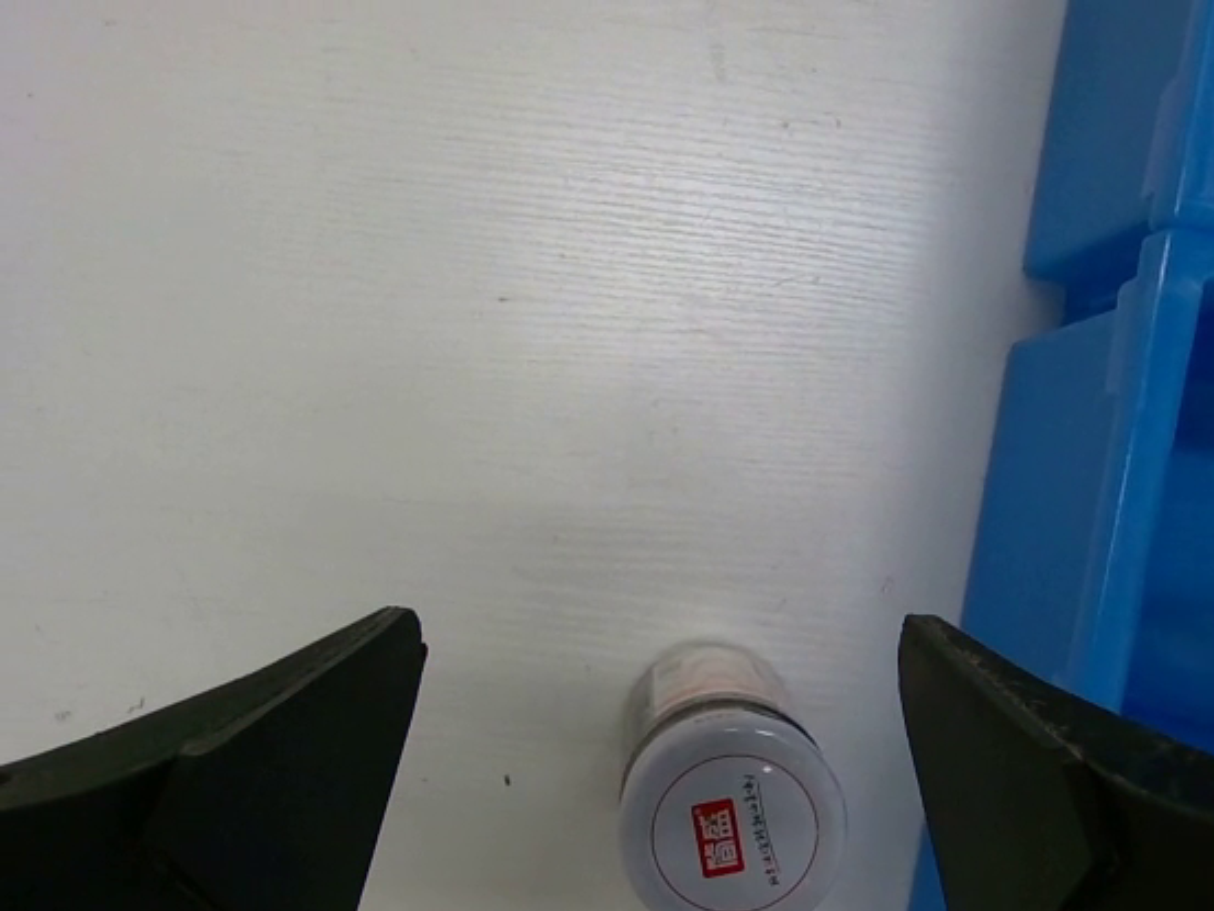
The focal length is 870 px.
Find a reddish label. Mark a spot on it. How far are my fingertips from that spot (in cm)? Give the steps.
Where the fingertips would meet: pixel (654, 632), depth ≈ 14.9 cm
Reddish label: pixel (714, 817), depth ≈ 22.4 cm
Ahead = object depth − fingertip depth = 22.4 − 14.9 = 7.5 cm
Right of the fingertips ≈ 1.3 cm
Down from the fingertips ≈ 5.7 cm
Straight-line distance = √(ahead² + right² + down²) = √(7.5² + 1.3² + 5.7²) = 9.5 cm
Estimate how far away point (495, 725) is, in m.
0.315
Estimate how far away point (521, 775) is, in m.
0.318
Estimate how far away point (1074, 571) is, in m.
0.232
